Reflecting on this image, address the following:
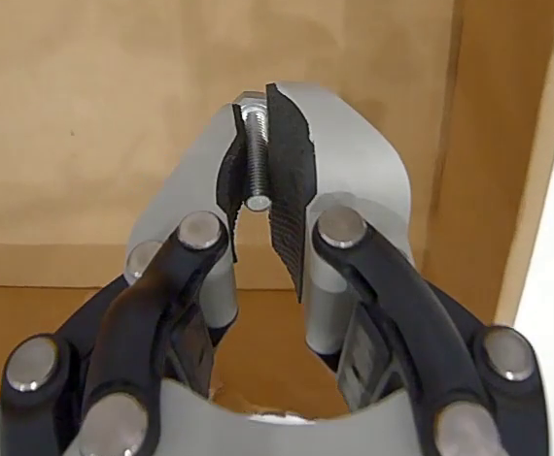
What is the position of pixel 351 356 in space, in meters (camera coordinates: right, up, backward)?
(0.013, -0.024, -0.095)

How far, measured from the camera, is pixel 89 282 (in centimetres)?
23.9

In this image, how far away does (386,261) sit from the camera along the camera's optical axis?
0.084 meters

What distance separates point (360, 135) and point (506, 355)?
0.169 feet

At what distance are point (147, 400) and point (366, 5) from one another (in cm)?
14.2

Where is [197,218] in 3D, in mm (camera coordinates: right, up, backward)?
(-16, 2, -91)

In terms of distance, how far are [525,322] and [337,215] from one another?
0.204 meters

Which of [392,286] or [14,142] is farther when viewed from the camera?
[14,142]

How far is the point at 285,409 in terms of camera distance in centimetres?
18.8

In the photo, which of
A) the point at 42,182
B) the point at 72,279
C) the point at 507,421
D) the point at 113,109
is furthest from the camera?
the point at 72,279

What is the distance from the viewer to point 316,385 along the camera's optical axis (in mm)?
195

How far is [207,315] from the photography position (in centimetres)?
9.3

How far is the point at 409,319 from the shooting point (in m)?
0.077

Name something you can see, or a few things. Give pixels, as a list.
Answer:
- small threaded bolt [253,162]

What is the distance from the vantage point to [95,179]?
0.677 feet

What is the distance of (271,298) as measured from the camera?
23.0 cm

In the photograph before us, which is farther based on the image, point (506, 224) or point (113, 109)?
point (113, 109)

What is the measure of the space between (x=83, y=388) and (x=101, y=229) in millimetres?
154
